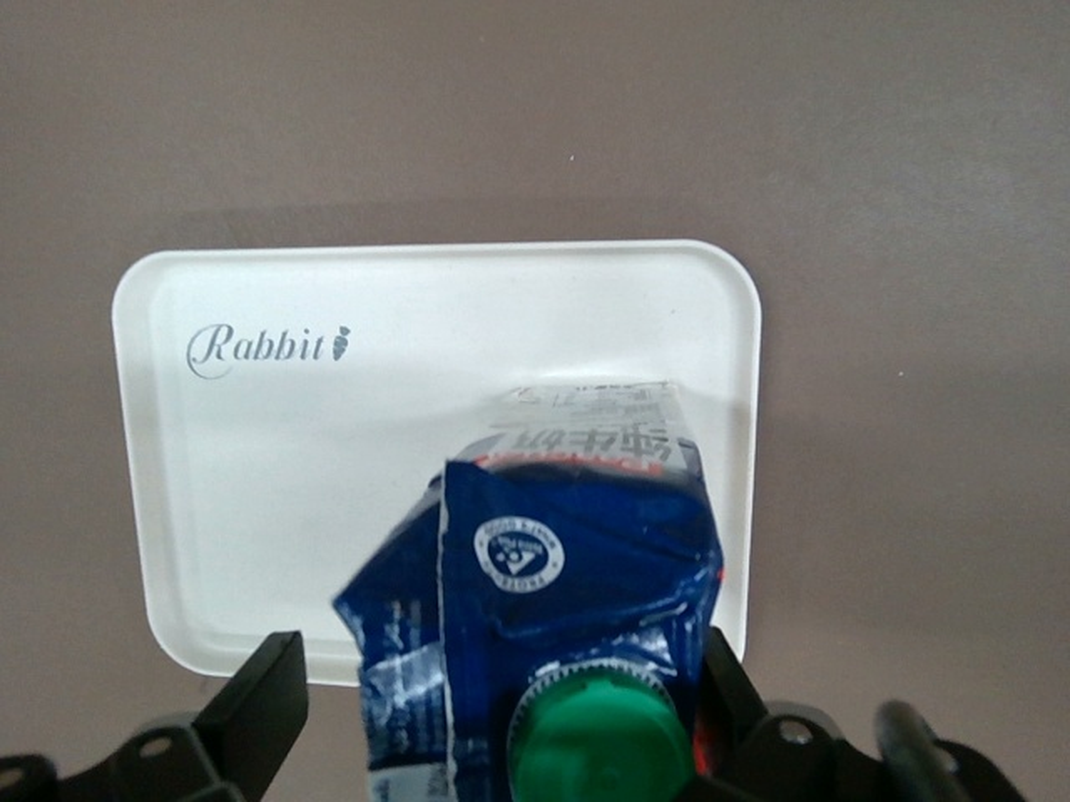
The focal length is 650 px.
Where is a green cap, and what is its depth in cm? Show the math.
Pixel: (592, 739)
Edge pixels: (510, 734), (686, 734)
Size in the image = 686 - 510 = 176 px
Physical size ≈ 3.0 cm
Distance = focal length × physical size / size in the image = 650 × 3.0 / 176 = 11.1 cm
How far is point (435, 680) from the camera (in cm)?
11.3
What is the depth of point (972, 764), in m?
0.09
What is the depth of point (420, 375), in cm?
30.9
